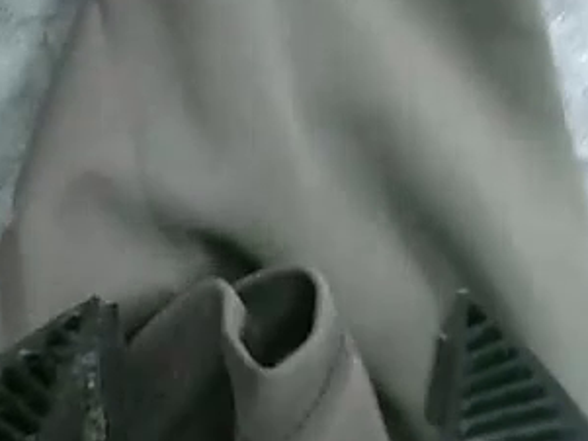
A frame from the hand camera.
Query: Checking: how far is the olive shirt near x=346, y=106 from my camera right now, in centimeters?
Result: 15.5 centimeters
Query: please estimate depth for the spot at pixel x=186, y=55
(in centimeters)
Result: 14.7 centimeters
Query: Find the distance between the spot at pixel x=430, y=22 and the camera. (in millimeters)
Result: 161 millimeters
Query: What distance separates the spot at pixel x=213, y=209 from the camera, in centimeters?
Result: 15.1 centimeters
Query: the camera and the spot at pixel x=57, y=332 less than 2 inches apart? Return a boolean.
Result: false
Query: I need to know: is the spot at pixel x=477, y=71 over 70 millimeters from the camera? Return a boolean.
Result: true
